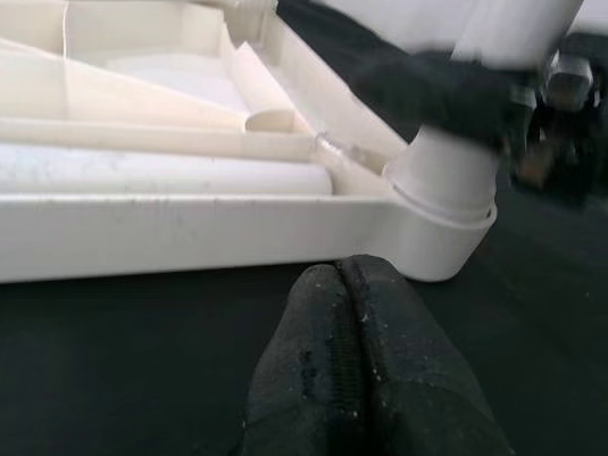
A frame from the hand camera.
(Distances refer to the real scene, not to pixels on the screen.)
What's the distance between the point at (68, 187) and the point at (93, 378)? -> Estimated: 7.2 cm.
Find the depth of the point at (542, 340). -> Roughly 22.6 cm.
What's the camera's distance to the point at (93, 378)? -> 15.7 cm, roughly.
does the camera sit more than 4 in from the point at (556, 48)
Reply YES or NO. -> YES
